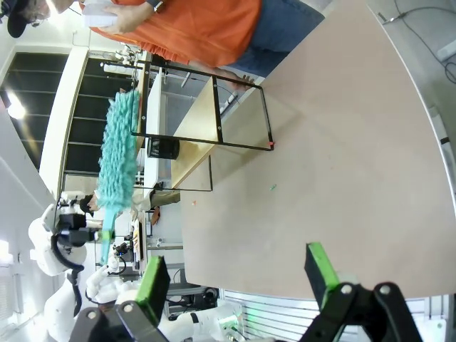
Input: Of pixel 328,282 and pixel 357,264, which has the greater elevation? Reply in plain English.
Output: Pixel 328,282 is higher.
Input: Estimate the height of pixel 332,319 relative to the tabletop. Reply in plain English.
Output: It's 334 millimeters up.
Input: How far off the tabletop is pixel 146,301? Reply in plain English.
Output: It's 387 millimeters up.
